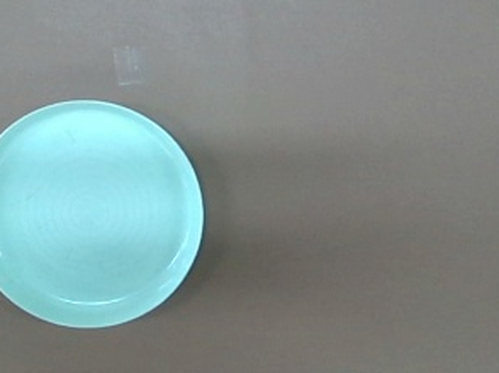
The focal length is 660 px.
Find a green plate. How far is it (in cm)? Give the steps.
Pixel: (87, 194)
Opposite edges: (85, 100), (85, 326)
Size in the image = 326 − 100 = 226 px
Real size ≈ 18.2 cm
Depth = focal length × real size ÷ size in the image = 660 × 18.2 ÷ 226 = 53.2 cm
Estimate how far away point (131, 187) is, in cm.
53.2
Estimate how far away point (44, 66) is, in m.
0.519
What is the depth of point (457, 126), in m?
0.532
